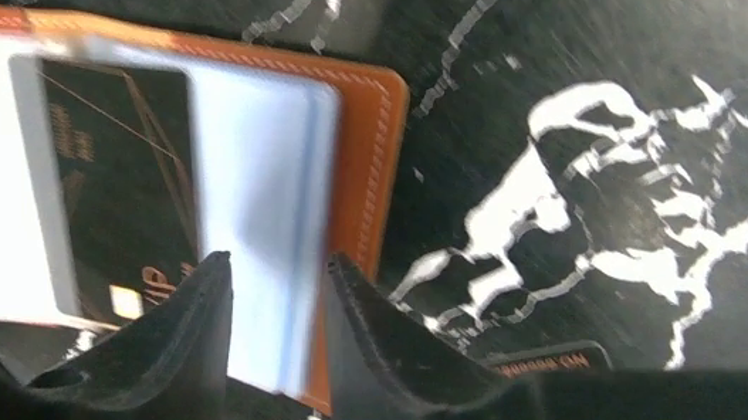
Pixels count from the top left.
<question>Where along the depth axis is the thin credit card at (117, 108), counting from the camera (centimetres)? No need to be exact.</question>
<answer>16 cm</answer>
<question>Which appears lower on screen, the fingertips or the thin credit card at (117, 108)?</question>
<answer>the fingertips</answer>
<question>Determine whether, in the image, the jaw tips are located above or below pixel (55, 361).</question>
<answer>above</answer>
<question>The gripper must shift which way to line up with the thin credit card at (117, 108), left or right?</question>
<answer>left</answer>
